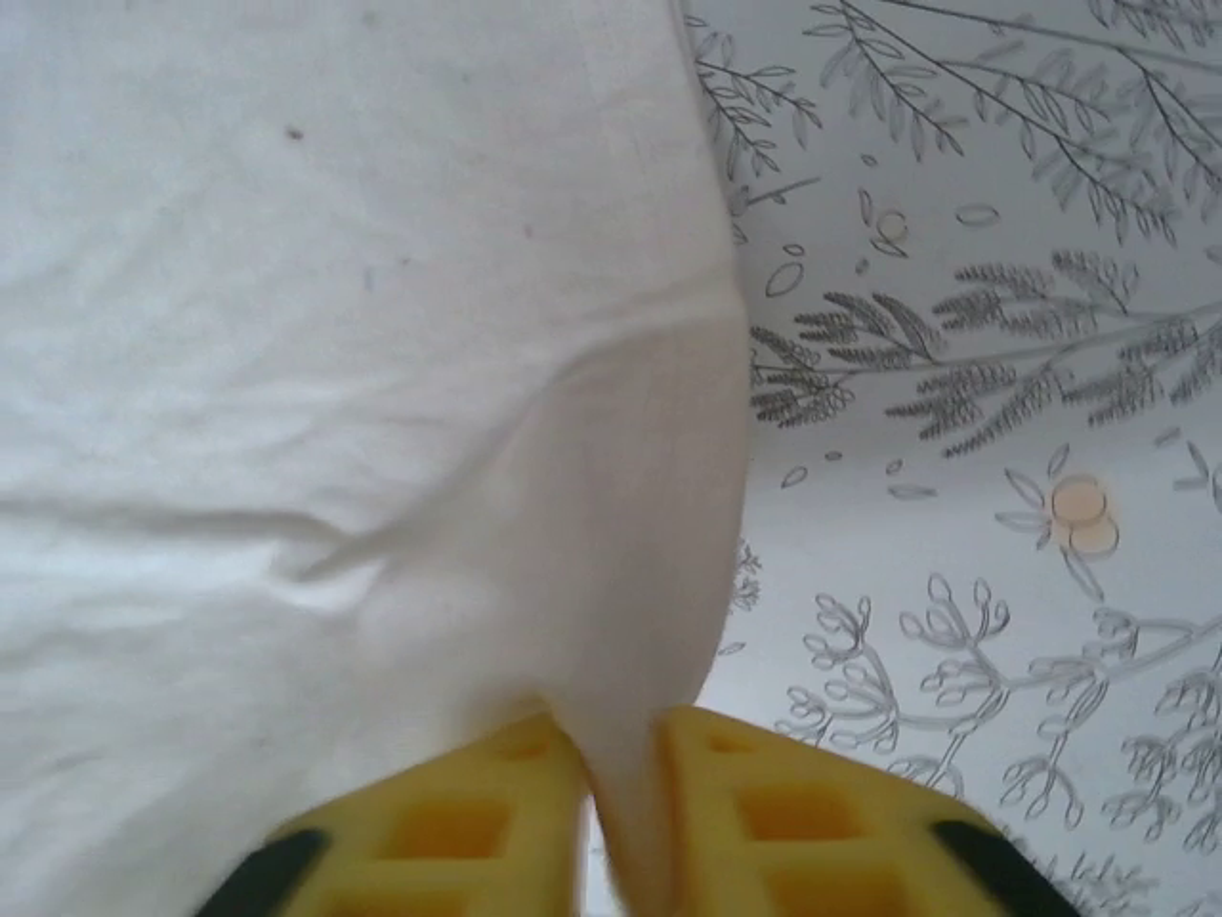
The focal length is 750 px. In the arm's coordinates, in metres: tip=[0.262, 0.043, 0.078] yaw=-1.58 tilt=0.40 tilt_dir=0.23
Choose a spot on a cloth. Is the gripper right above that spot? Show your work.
Cloth: pixel (375, 319)
Going straight down, the gripper lands at: (651, 617)
Offset right in the image ≈ -0.058 m
Offset up in the image ≈ 0.062 m
Image right, in the arm's axes = (cos(yaw), sin(yaw)) = (cos(-1.58), sin(-1.58)) = (-0.009, -1.000)
Image up, in the arm's axes = (-sin(yaw), cos(yaw)) = (1.000, -0.009)
Move = offset right × image right + offset up × image up = -0.058 × (-0.009, -1.000) + 0.062 × (1.000, -0.009) = (0.063, 0.057) m
Target = tip + move = (0.262, 0.043) + (0.063, 0.057) = (0.325, 0.100) m
Distance to move = √(0.063² + 0.057²) = 0.085 m
Lined up (within 0.02 m)? 0.085 ≥ 0.02, so no
